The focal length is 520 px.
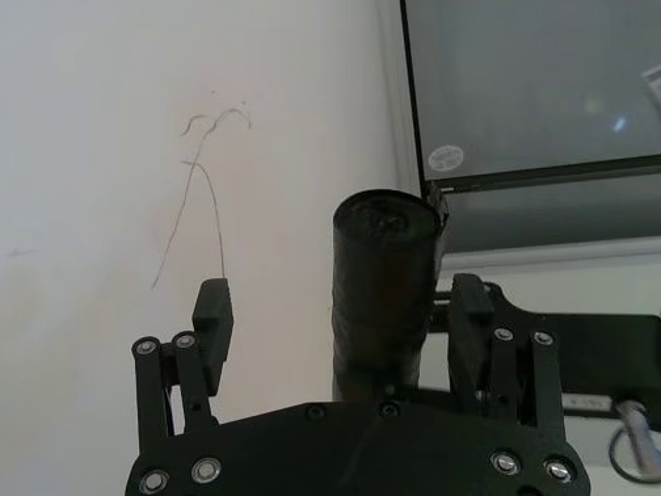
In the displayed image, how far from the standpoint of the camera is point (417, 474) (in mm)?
108

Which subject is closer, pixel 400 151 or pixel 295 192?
pixel 295 192

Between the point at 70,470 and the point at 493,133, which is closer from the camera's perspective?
the point at 70,470

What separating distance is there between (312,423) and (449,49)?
0.901m

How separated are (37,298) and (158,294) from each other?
0.088 meters

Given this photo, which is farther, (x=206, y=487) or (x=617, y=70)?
(x=617, y=70)

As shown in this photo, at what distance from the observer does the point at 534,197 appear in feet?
3.316

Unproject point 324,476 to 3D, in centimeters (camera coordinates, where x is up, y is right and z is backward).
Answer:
(-4.7, -0.1, -10.7)

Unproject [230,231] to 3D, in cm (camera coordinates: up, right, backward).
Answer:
(1.3, -7.6, -39.2)

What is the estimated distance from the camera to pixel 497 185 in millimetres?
1011

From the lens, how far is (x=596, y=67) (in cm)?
87.7

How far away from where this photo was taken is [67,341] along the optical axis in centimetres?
25.0

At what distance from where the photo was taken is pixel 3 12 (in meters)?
0.207

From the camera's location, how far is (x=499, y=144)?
0.973 metres

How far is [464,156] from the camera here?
99.5cm

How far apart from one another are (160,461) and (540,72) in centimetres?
95.0

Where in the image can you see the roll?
(382,284)

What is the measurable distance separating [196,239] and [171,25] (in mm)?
136
